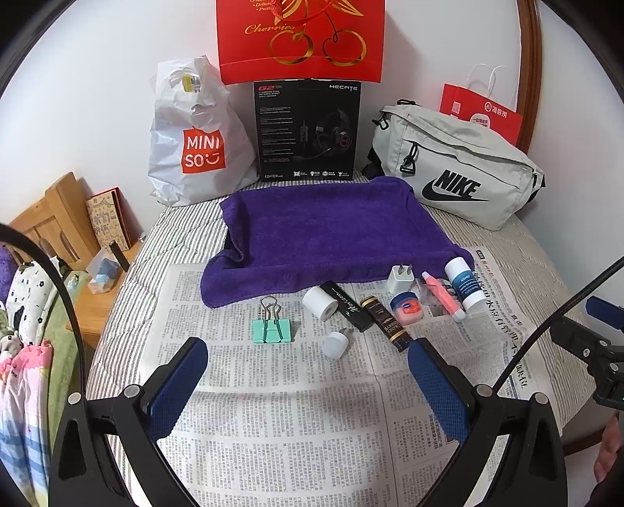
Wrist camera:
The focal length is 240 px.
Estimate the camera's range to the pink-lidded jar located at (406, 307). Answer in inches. 10.4in from the camera.
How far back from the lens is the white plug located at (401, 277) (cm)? Looks like 28.7cm.
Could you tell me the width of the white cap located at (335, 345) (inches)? Something like 1.0in.
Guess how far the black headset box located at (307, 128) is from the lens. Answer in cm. It's roughly 42.6cm from the lens.
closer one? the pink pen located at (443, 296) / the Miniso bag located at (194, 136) Going with the pink pen.
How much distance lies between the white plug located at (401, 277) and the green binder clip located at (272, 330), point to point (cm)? ~16.9cm
